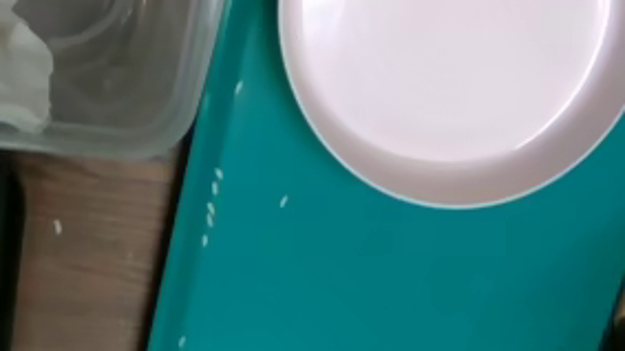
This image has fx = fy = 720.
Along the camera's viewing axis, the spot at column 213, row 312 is 34.6 cm out.
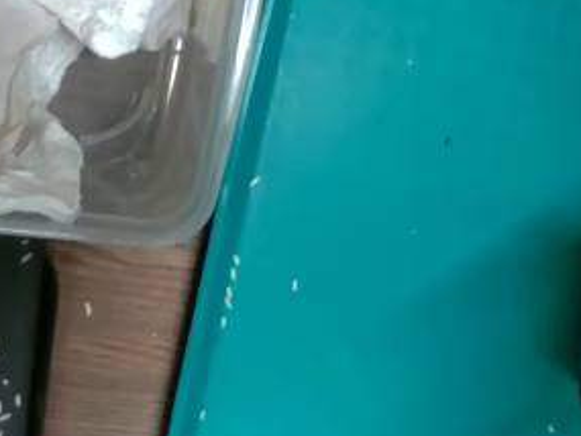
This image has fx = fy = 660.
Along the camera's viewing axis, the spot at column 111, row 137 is 29.5 cm out.
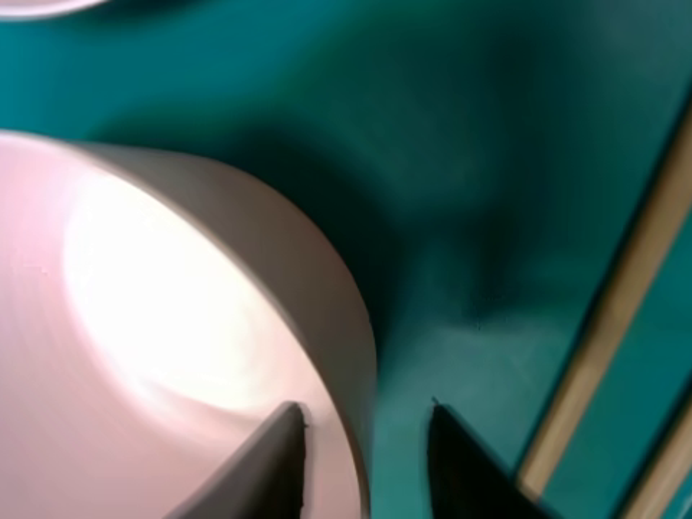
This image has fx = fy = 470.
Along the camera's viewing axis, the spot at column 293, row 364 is 12.1 cm out.
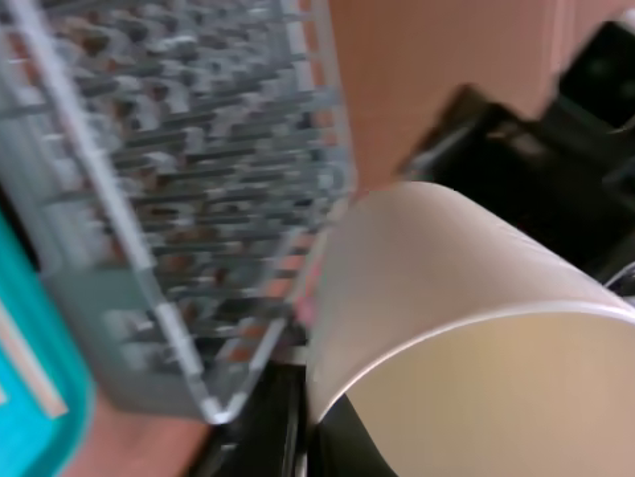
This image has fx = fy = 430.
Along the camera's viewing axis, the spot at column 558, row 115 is 23.2 cm out.
